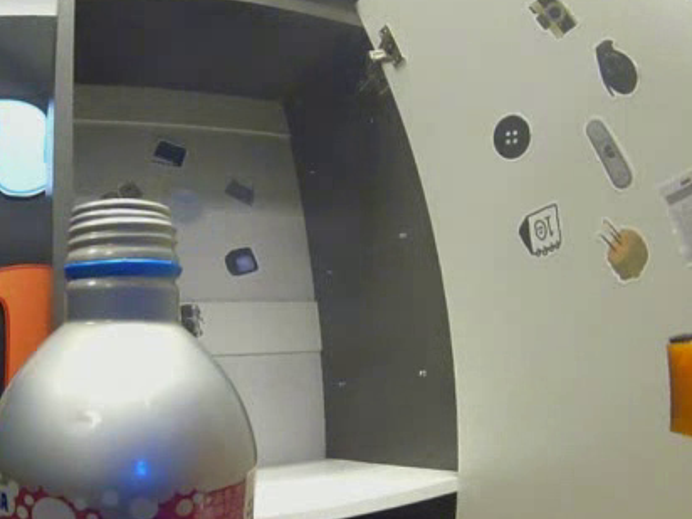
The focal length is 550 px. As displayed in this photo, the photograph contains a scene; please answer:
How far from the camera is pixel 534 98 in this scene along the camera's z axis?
43.3cm

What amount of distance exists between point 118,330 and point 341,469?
56.3cm

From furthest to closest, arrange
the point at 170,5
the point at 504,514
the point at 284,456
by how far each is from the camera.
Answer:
the point at 284,456
the point at 170,5
the point at 504,514

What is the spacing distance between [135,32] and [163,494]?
2.205 ft

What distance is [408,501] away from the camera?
1.400ft

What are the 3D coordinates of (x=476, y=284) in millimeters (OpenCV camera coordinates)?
(128, 23, 510)

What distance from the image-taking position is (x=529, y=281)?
0.450 metres

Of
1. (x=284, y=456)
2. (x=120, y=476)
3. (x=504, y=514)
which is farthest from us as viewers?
(x=284, y=456)

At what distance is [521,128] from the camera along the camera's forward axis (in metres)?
0.451

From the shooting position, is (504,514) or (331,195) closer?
(504,514)

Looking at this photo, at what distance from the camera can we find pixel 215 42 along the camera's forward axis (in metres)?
0.658

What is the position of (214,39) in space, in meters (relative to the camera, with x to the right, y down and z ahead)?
(-0.145, -0.333, 0.650)

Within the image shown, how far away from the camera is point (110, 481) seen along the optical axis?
7.8 centimetres

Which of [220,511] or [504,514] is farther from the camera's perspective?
[504,514]

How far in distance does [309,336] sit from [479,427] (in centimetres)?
34.2

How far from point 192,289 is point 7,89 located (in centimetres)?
63.6

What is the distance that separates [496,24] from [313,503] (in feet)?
1.645

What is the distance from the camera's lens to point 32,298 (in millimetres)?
724

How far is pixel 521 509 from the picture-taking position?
41.2cm

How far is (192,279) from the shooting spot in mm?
705

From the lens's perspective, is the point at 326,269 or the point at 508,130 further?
the point at 326,269

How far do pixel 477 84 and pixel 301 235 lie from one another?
417mm

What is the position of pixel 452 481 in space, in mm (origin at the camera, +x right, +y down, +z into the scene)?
(120, 226, 474)
